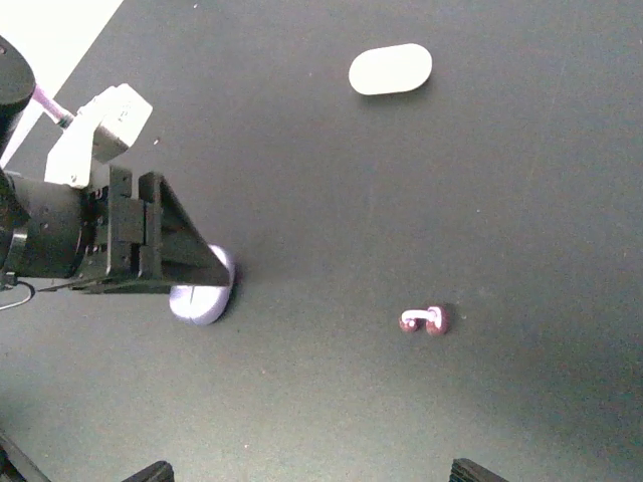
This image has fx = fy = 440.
Which is nearer to us in this shot, point (491,92) or point (358,331)? Format: JSON Answer: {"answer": "point (358,331)"}
Which is nearer to us in this shot, point (418,379) or point (431,38)? Format: JSON Answer: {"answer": "point (418,379)"}
Which is nearer to us in this shot, point (530,175) or point (519,459)? Format: JSON Answer: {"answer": "point (519,459)"}
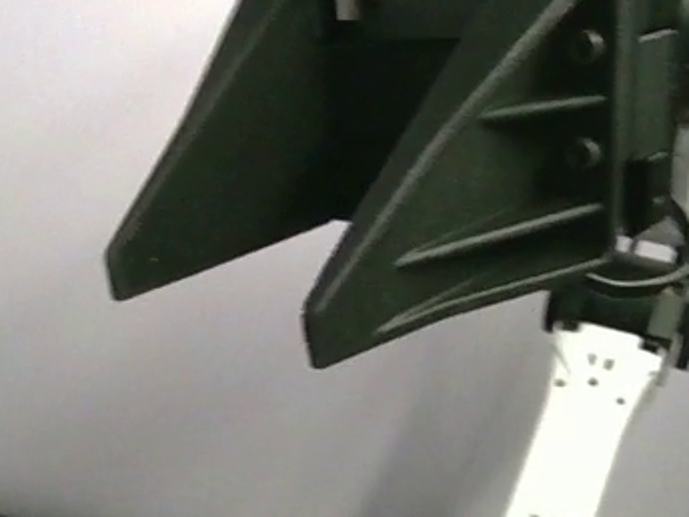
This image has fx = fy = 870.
Which is nearer to us in this shot, point (439,475) or point (593,293)? Format: JSON Answer: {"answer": "point (593,293)"}
Which is nearer to us in this shot, point (383,351) or point (525,111)? Format: JSON Answer: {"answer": "point (525,111)"}
Which is nearer to us in this shot, point (329,109) or point (29,207)? Format: JSON Answer: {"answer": "point (329,109)"}
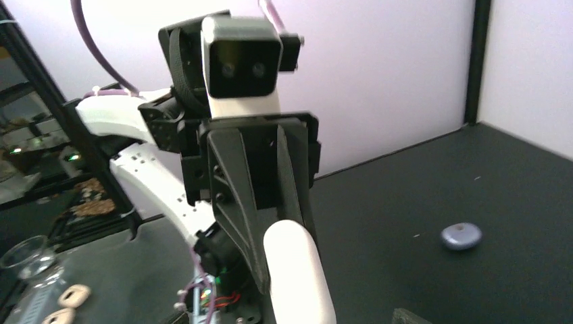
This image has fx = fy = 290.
Which is nearer to us in this shot, point (119,123) or point (130,19)? Format: JSON Answer: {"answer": "point (119,123)"}
Which is nearer to us in this shot, point (18,60) or point (296,144)? Format: JSON Answer: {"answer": "point (296,144)"}
Which is nearer to us in this shot, point (338,244) or point (87,254)? Format: JSON Answer: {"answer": "point (338,244)"}
